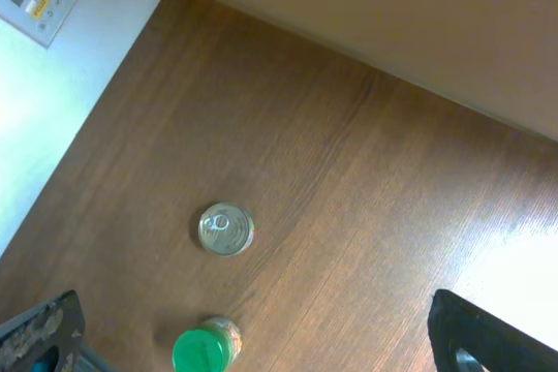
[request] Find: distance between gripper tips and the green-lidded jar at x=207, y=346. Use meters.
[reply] Approximately 0.348 metres.
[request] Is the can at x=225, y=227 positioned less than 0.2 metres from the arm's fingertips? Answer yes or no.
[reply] No.
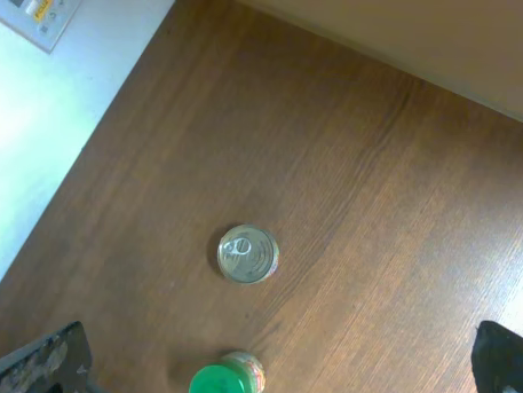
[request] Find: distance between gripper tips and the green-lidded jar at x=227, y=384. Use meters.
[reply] Approximately 0.349 metres.
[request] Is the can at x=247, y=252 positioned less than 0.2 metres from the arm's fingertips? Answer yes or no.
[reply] No.
